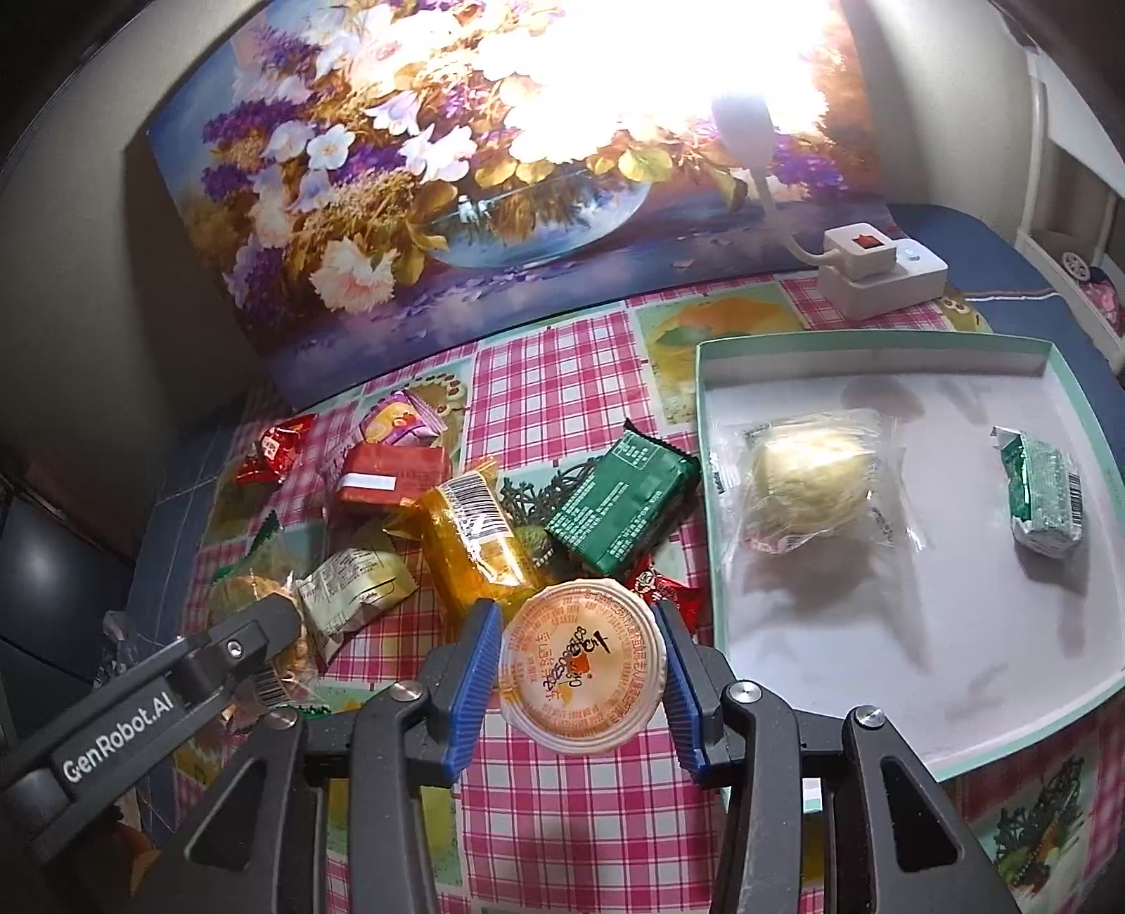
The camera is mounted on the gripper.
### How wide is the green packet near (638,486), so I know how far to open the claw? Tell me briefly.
Maybe 1.9in.

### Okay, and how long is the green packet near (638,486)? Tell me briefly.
2.8in.

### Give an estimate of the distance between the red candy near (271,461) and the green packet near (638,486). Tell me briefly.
12.4in

